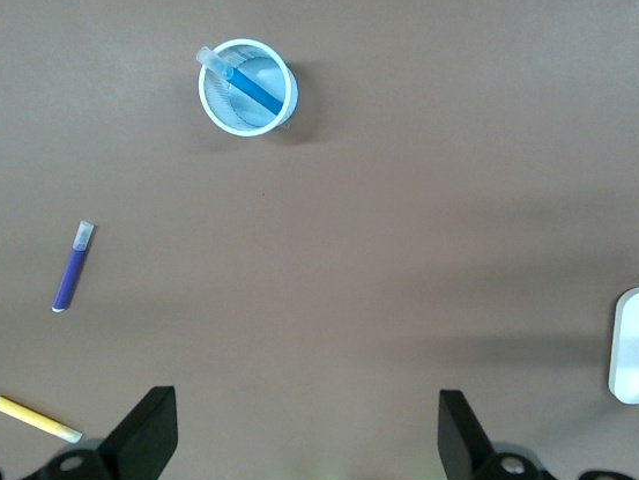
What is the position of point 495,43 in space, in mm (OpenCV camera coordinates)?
(200, -224, 495)

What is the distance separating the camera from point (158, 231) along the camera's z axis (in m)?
0.58

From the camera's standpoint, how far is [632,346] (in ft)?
1.85

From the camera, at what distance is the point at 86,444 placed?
0.67 metres

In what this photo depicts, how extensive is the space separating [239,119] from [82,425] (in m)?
0.50

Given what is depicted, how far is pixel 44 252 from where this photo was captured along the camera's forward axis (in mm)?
596

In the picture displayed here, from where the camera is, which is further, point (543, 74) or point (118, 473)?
point (543, 74)

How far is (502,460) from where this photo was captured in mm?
105

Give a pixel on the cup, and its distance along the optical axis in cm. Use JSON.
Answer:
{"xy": [229, 109], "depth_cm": 50.9}

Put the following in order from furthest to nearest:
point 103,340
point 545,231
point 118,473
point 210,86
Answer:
point 103,340
point 545,231
point 210,86
point 118,473

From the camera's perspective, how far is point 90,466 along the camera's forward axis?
0.11 meters

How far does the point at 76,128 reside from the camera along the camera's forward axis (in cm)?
55.1

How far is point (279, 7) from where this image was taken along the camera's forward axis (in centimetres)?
50.0

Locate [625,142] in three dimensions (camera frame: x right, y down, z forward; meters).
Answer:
(0.368, -0.117, 0.514)

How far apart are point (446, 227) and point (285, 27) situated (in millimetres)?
303

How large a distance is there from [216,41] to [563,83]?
1.324ft

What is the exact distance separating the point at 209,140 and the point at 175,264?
0.17m

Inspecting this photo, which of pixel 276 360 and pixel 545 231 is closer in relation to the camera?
pixel 545 231
